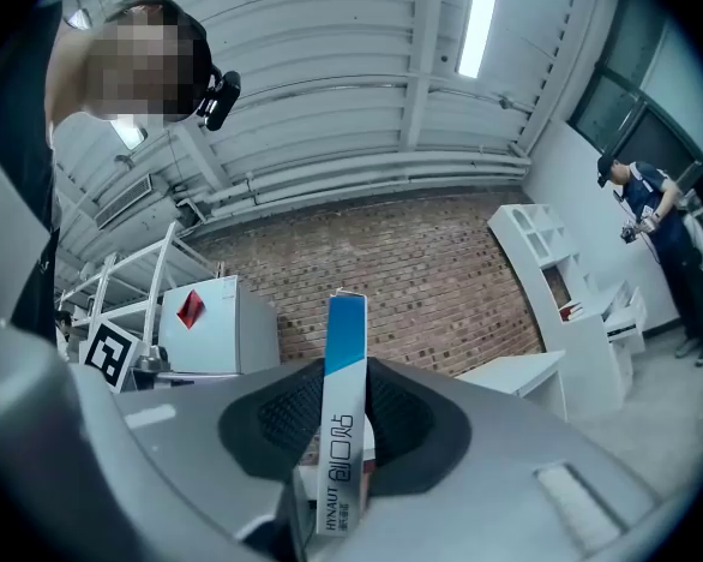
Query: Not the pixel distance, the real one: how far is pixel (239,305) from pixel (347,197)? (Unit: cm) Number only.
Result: 153.5
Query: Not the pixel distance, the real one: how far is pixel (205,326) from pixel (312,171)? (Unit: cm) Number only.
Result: 139.6
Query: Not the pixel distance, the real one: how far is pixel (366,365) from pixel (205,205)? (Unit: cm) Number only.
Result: 220.0
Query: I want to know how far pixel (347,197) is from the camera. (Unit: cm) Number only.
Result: 182.8
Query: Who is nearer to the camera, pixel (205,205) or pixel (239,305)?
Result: pixel (239,305)
